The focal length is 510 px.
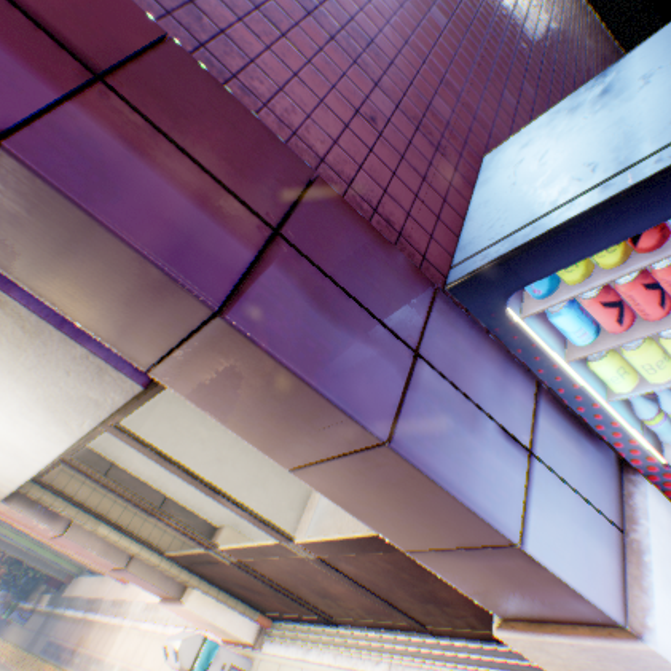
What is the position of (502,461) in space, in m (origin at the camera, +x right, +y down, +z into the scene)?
(0.56, 0.41, 1.72)

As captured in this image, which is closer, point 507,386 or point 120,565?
point 507,386

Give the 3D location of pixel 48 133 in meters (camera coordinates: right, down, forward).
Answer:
(-0.65, -0.46, 1.14)

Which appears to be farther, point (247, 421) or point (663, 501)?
point (663, 501)

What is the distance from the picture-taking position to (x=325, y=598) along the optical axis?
3.82 meters

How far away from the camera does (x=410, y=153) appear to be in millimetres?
2242

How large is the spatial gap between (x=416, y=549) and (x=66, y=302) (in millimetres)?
1470

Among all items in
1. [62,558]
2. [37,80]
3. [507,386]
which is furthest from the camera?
[62,558]

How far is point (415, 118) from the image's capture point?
2376 mm

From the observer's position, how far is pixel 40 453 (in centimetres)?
266

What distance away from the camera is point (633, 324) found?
1773 millimetres

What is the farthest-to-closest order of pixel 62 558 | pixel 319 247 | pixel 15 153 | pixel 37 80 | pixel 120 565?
1. pixel 62 558
2. pixel 120 565
3. pixel 319 247
4. pixel 37 80
5. pixel 15 153

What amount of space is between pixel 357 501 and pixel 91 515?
11.2 feet

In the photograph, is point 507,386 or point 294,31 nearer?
point 507,386

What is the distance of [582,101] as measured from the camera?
5.87 ft

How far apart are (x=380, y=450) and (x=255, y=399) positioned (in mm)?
390

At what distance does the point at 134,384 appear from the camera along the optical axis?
1.66 meters

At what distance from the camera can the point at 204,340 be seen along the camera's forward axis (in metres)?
1.38

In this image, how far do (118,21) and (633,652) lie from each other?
2612mm

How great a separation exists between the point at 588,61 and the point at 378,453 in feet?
17.2

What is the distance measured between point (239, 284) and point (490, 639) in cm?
286

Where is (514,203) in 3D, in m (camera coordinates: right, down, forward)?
(0.62, -0.46, 1.70)

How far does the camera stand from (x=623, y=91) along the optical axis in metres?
1.59
